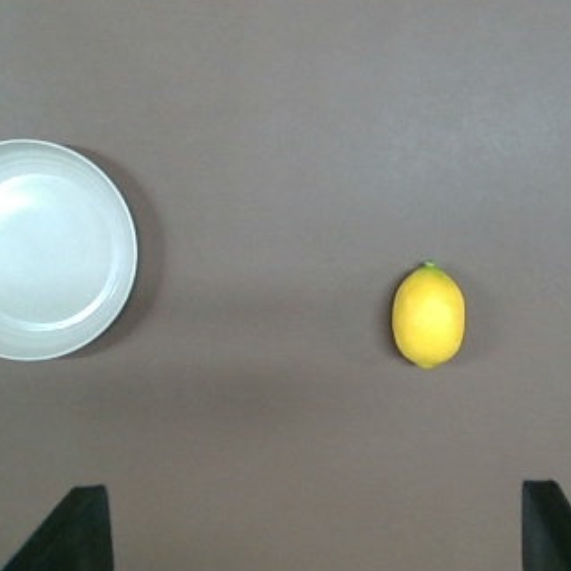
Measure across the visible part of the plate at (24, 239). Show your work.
True size: about 19.8 cm
Edge pixels: (26, 140), (26, 360)
Apparent size = 360 - 140 = 220 px
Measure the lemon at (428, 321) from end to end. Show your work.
True size: about 9.1 cm
Edge pixels: (428, 262), (428, 367)
Apparent size = 367 - 262 = 105 px
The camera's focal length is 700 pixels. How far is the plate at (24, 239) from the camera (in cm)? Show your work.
Distance = focal length * true size / apparent size = 700 * 19.8 / 220 = 63.0 cm
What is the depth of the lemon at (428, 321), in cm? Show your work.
Distance = focal length * true size / apparent size = 700 * 9.1 / 105 = 60.7 cm
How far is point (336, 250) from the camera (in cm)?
64.5
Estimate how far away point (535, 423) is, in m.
0.658
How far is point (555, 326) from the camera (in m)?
0.652
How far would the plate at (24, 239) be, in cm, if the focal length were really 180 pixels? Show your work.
Distance = focal length * true size / apparent size = 180 * 19.8 / 220 = 16.2 cm
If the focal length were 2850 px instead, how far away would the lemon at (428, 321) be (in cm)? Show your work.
Distance = focal length * true size / apparent size = 2850 * 9.1 / 105 = 247.0 cm
